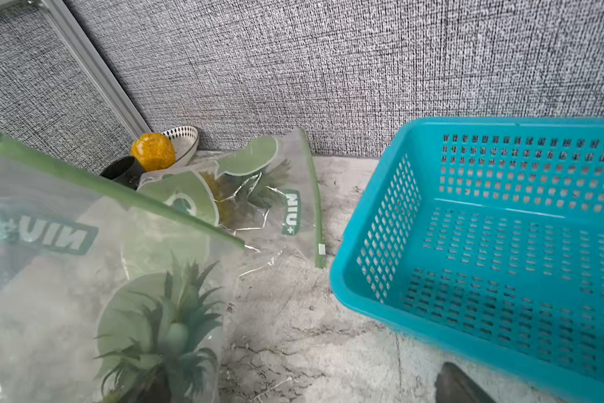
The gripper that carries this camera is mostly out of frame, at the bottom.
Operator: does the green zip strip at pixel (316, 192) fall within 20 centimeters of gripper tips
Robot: no
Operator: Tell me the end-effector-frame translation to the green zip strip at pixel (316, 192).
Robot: right by 1.4 centimeters, then down by 8.1 centimeters, then forward by 35.4 centimeters
